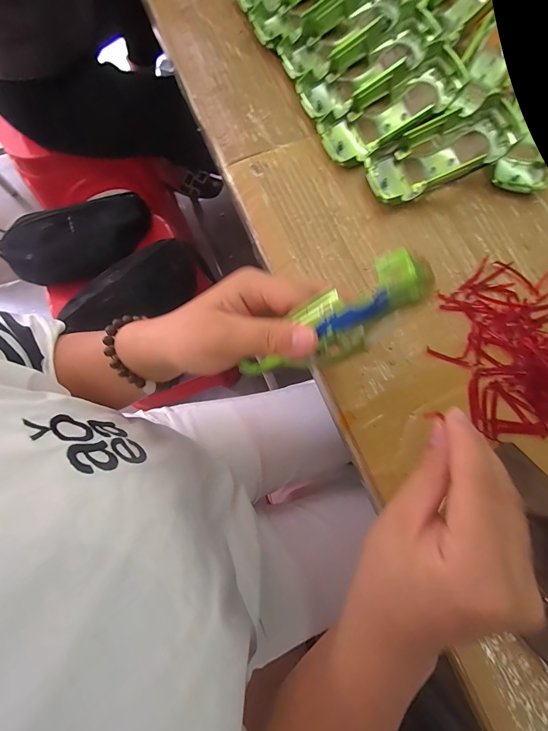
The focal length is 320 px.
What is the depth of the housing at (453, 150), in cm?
29.5
